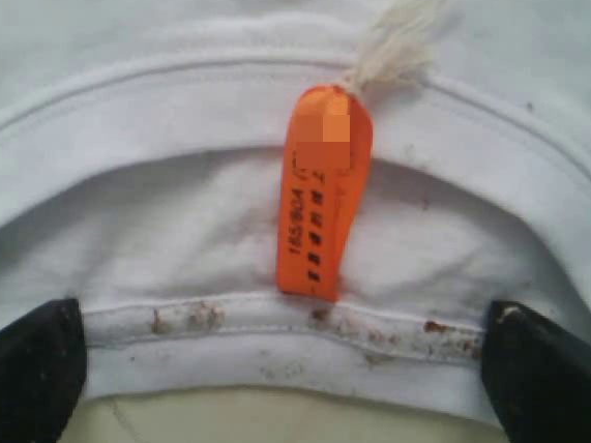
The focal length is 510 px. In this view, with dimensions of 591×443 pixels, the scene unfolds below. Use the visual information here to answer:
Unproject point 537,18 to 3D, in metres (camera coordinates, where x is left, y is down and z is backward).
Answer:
(-0.050, -0.042, -0.106)

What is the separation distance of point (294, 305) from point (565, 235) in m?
0.063

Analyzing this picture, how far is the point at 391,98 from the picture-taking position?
109 millimetres

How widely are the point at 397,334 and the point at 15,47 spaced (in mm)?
108

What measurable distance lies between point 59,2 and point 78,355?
0.252 ft

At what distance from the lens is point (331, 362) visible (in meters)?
0.129

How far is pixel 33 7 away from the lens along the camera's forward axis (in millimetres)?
104

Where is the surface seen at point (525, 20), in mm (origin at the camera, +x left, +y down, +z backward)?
(-47, -42, -106)

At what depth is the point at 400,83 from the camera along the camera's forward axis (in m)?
0.109

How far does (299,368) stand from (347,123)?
64 mm

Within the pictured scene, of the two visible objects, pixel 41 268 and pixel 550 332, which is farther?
pixel 41 268

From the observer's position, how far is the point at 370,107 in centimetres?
11.0

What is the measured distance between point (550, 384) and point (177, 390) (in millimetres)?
86

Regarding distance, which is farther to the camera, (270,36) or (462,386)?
(462,386)

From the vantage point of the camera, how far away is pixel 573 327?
0.418 ft

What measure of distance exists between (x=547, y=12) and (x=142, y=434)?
0.139 meters

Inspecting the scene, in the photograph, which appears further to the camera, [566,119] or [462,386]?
[462,386]

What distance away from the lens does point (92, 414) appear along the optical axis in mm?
135

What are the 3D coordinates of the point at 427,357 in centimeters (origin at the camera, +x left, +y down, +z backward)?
(-3.3, 3.3, -12.9)

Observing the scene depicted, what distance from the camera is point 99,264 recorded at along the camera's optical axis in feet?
0.398

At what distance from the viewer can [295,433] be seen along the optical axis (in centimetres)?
13.7
